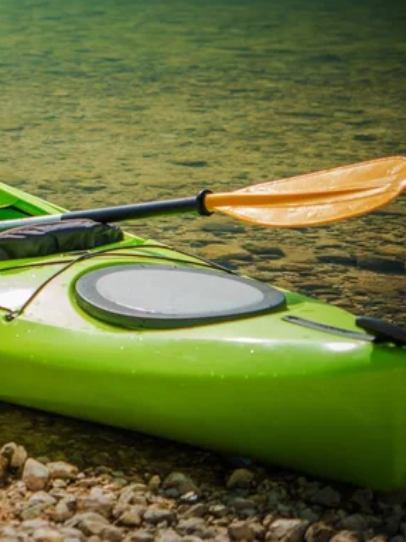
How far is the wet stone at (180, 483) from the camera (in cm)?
310.4
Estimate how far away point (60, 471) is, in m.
3.18
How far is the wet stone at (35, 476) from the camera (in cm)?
311.1
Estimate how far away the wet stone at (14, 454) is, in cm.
319.1
